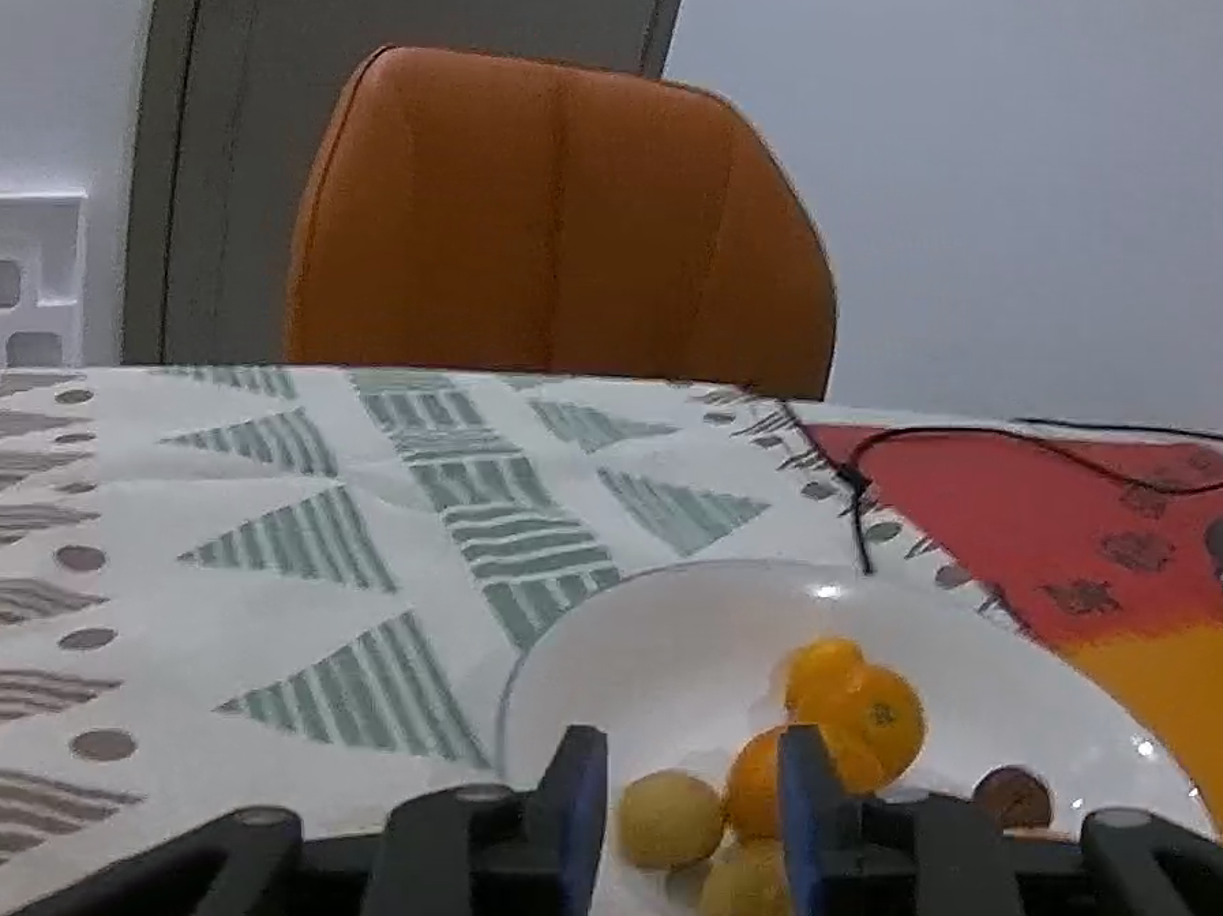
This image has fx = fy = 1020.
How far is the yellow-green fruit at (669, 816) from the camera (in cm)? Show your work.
Actual size ≈ 2.5 cm
Edges: (665, 770), (675, 867)
Apparent size = √((675 - 665)² + (867 - 770)²) = 98 px
Distance = focal length · actual size / apparent size = 1020 · 2.5 / 98 = 26.0 cm
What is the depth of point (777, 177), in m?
0.873
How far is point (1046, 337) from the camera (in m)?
1.052
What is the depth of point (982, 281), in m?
1.128
